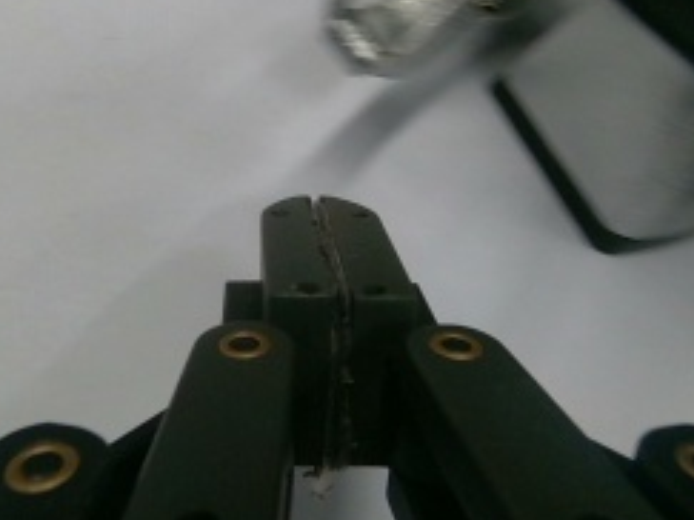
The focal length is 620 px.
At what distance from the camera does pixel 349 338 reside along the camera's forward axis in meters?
0.08

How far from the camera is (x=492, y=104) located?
15.4 cm

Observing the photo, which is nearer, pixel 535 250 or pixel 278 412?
pixel 278 412

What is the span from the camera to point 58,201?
0.377 ft

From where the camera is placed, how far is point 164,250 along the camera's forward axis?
116 mm

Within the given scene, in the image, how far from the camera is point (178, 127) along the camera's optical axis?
129mm

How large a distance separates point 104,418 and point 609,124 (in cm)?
11.2

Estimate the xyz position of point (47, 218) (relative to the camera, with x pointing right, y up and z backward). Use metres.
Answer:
(-0.058, 0.008, -0.113)

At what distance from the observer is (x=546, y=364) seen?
12.7 centimetres

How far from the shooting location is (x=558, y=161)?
0.474ft

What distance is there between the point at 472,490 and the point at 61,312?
8.0 centimetres

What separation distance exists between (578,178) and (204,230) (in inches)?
3.22

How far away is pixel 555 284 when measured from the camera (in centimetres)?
13.6

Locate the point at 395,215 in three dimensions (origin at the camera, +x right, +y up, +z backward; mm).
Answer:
(10, 9, -133)

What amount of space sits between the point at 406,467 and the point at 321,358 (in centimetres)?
1.7

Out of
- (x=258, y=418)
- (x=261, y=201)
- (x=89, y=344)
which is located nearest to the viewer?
(x=258, y=418)

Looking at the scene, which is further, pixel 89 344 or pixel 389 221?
pixel 389 221

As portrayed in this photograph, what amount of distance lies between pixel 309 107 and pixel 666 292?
88 millimetres

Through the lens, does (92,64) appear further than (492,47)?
No

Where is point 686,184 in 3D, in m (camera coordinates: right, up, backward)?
(0.065, 0.015, -0.127)

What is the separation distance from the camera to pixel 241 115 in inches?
5.28

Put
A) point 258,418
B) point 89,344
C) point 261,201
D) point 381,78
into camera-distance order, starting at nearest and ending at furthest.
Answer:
1. point 258,418
2. point 89,344
3. point 261,201
4. point 381,78

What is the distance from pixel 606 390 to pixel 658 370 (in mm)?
13
